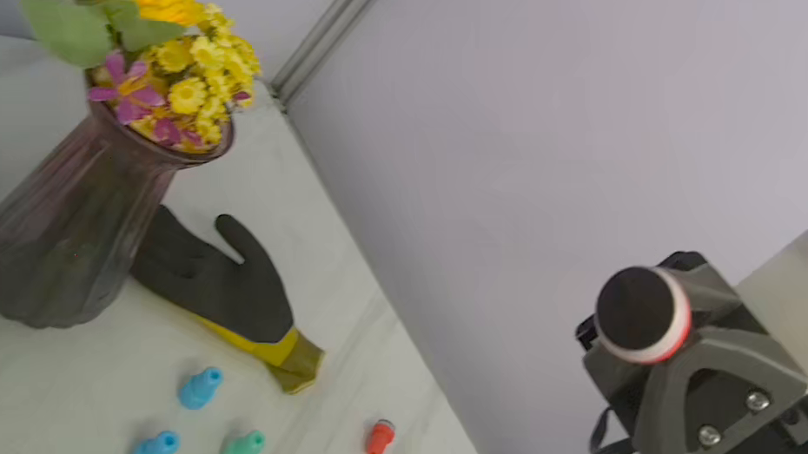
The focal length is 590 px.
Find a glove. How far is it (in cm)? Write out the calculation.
Position in the image: (233, 294)
Endpoints: (210, 328), (266, 254)
Apparent span = √((266 − 210)² + (328 − 254)²) = 93 px
Actual span ≈ 9.8 cm
Depth = focal length × actual span / apparent span = 590 × 9.8 / 93 = 62.2 cm
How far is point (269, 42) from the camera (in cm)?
86.2
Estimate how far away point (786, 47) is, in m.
0.64
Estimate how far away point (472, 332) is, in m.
0.86
